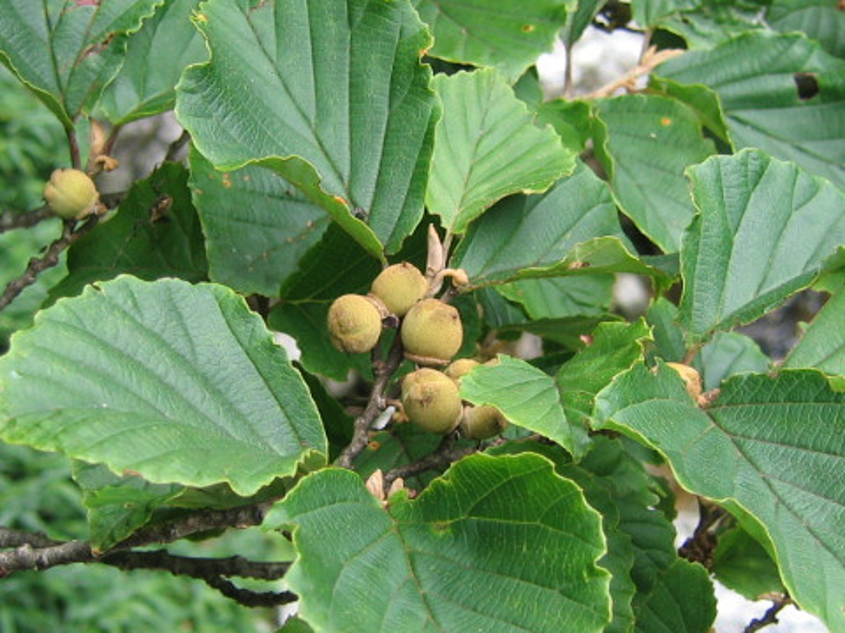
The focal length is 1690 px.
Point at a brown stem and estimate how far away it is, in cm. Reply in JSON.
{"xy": [372, 403], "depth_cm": 29.7}
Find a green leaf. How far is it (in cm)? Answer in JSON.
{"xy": [541, 231], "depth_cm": 33.1}
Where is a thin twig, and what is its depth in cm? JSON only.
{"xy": [196, 565], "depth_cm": 34.8}
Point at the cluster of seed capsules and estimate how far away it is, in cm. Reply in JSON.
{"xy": [419, 349], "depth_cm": 29.7}
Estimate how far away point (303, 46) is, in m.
0.322
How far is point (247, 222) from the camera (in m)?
0.358
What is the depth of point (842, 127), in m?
0.409
